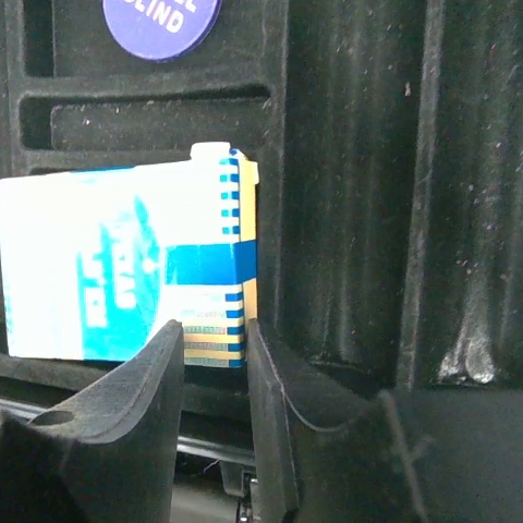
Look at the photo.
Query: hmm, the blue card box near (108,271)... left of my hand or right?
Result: left
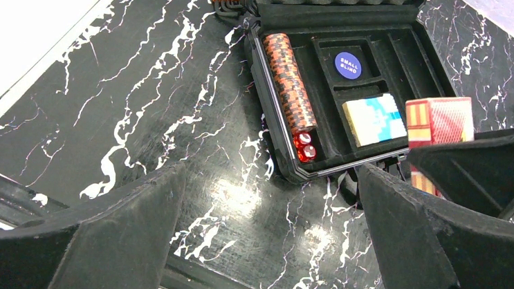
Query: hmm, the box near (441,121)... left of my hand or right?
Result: right
